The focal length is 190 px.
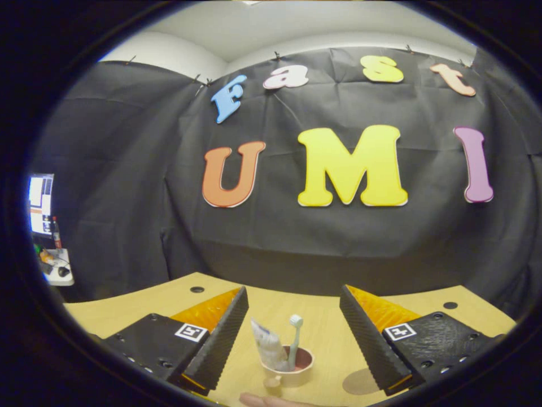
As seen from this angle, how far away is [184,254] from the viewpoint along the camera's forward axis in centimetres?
78.4

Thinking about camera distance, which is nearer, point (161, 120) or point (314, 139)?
point (314, 139)

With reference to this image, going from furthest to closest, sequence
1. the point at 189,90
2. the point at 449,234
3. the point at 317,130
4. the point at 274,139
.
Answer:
the point at 189,90 > the point at 274,139 > the point at 317,130 > the point at 449,234

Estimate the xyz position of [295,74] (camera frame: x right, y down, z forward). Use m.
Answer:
(0.089, -0.746, 0.686)

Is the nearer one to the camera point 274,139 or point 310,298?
point 310,298

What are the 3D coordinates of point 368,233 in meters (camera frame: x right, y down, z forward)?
(0.287, 0.100, 0.476)

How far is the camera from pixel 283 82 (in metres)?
0.70

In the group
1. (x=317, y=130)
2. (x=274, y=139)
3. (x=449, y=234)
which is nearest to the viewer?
(x=449, y=234)

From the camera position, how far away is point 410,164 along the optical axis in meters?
0.43

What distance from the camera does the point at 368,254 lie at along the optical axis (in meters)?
0.47

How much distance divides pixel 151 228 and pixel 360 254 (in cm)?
96.6

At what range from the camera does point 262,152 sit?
69.2 cm

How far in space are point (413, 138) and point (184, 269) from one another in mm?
1162

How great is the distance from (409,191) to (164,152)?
1.16m

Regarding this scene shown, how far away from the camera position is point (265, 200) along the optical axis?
64.5 centimetres

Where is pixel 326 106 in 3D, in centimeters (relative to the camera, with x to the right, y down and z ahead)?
(20.2, -44.2, 60.0)

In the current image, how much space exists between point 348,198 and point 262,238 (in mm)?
325

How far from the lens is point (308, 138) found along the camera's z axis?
0.61m

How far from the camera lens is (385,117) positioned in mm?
485

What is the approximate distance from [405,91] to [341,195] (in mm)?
608

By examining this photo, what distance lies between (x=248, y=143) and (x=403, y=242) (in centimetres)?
71.2

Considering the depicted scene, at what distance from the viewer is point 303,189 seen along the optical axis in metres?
0.59
